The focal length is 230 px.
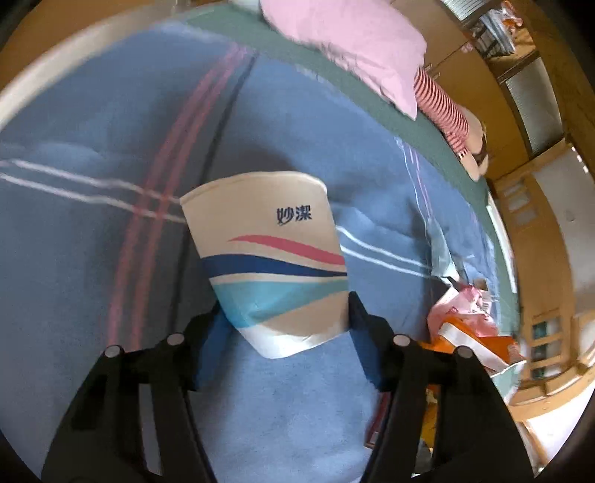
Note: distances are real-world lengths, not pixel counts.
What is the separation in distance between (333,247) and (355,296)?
27mm

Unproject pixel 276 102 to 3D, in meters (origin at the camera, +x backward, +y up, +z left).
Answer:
(-0.195, 0.134, 0.012)

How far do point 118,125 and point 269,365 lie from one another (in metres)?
0.185

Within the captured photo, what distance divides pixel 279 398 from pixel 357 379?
0.059 metres

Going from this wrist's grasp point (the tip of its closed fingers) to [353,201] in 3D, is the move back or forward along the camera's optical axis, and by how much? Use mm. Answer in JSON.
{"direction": "forward", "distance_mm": 59}

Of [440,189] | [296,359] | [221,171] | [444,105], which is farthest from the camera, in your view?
[444,105]

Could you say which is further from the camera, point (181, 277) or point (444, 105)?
point (444, 105)

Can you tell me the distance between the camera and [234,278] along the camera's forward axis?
88 millimetres

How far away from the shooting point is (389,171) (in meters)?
0.246

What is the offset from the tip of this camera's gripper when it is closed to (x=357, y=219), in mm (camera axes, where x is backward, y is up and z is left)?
(-53, 51, -58)

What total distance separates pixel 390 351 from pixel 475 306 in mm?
200

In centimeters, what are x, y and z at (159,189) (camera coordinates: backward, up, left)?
(-11.5, 2.9, 7.5)

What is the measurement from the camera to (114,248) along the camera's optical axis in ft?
0.304

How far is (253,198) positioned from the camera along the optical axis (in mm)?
87

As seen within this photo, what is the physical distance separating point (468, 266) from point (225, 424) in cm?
39.1

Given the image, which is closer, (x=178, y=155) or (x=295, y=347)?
(x=295, y=347)

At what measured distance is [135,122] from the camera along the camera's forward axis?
4.71 inches

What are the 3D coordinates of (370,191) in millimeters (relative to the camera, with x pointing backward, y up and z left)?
(-209, 46, -80)

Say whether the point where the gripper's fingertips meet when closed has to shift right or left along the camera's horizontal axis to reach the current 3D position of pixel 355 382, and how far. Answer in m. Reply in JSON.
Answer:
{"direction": "right", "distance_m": 0.046}

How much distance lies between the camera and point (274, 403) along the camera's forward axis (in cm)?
10.2

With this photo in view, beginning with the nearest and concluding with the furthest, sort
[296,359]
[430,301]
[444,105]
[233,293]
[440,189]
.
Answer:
[233,293], [296,359], [430,301], [440,189], [444,105]

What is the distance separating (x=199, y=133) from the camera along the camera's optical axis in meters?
0.141

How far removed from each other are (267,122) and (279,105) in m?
0.035

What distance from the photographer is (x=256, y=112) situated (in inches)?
6.93

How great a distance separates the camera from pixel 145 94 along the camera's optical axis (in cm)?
13.0

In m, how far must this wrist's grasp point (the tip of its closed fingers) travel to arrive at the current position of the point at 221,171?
0.090

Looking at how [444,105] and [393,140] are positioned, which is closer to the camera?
[393,140]
